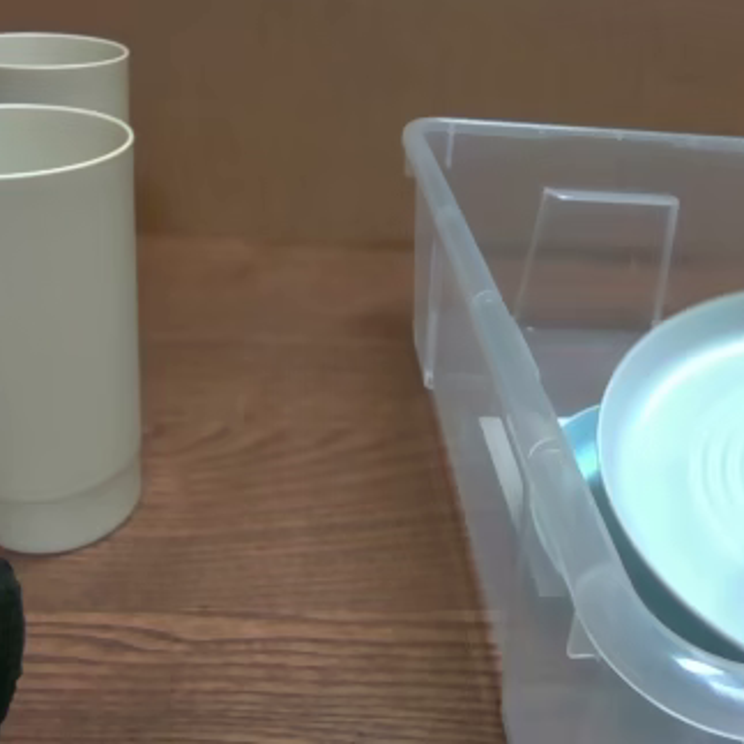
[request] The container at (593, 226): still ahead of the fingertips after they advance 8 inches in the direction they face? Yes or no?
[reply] yes
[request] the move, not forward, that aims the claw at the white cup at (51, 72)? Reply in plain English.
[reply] The offset is 6.5 inches to the left and 1.0 inches up.
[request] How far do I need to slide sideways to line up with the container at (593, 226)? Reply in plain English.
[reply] Approximately 5.0 inches to the right.
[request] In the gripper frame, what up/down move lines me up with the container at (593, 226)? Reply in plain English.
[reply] In the gripper frame, the vertical correction needed to align with the container at (593, 226) is 3.1 inches down.
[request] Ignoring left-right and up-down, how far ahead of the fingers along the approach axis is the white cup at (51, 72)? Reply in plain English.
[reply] Still 12.1 inches.
